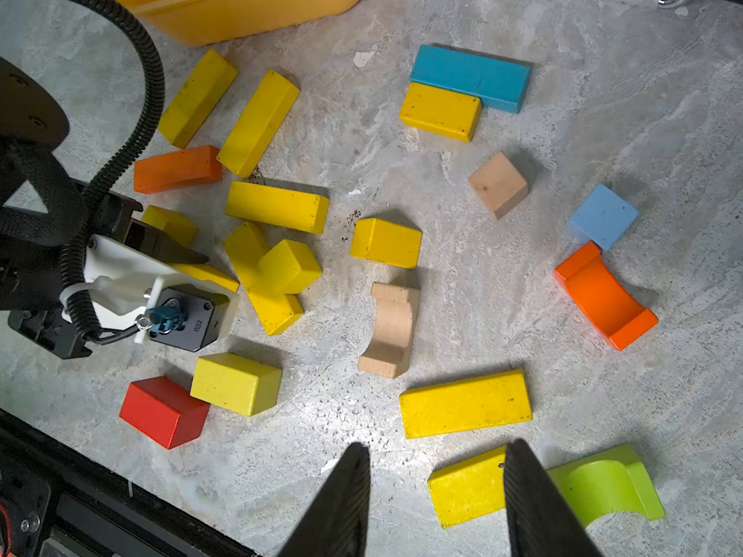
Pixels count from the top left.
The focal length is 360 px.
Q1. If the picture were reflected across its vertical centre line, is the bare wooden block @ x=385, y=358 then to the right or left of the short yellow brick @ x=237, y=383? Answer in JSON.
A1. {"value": "left"}

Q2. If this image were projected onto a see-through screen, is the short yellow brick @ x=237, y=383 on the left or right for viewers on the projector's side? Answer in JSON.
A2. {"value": "left"}

